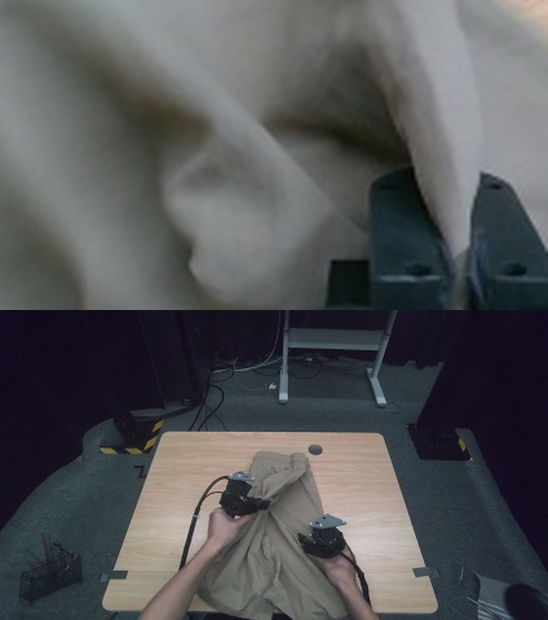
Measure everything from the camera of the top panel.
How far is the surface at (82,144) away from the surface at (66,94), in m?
0.015 m
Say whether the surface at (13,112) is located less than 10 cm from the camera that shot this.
no
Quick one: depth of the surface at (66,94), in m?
0.193 m
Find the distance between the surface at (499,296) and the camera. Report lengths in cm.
7.8 cm
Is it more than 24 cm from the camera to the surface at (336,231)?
no
